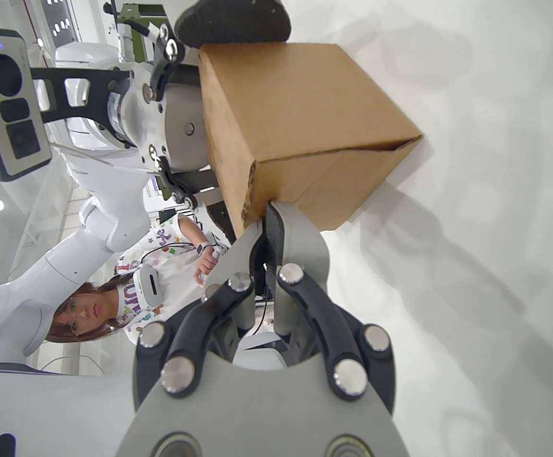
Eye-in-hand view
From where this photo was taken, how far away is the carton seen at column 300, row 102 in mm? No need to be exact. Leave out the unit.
97
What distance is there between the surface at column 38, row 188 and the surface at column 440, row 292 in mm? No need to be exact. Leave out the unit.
6617
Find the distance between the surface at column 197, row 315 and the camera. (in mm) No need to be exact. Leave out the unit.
73
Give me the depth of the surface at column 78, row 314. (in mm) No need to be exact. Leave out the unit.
714
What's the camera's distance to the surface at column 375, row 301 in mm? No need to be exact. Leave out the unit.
172
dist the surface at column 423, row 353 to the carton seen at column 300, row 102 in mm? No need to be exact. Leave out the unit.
163
